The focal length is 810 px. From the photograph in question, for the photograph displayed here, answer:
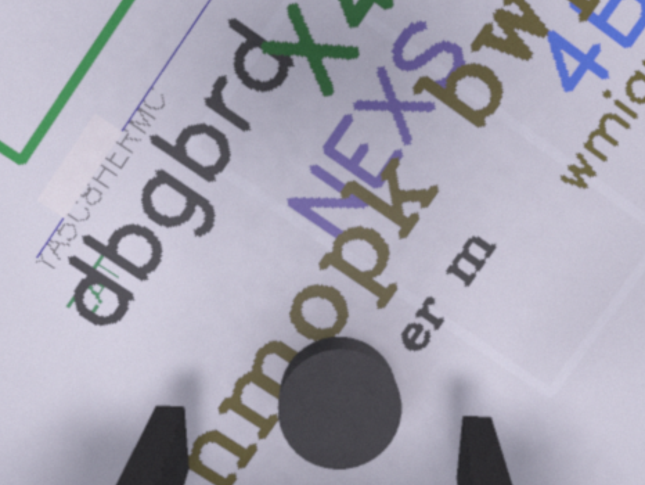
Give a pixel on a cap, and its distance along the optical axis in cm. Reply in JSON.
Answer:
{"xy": [339, 403], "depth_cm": 17.7}

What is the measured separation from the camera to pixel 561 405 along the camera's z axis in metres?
0.190

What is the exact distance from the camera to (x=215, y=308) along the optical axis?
0.186 m

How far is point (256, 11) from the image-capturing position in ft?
0.580

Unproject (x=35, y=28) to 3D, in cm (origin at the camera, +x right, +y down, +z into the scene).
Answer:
(-6.2, -4.6, 17.7)

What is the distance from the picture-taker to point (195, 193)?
182 millimetres

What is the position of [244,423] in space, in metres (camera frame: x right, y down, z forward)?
(-0.018, 0.042, 0.190)

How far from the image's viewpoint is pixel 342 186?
182 millimetres

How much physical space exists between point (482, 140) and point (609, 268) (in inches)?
1.68

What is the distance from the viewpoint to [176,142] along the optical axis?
0.180 meters

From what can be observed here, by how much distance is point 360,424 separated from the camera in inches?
7.01

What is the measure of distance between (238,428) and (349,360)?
0.034 metres

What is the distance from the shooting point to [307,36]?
17.8 cm

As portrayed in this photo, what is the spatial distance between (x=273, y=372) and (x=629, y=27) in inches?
4.44

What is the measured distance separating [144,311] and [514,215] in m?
0.087
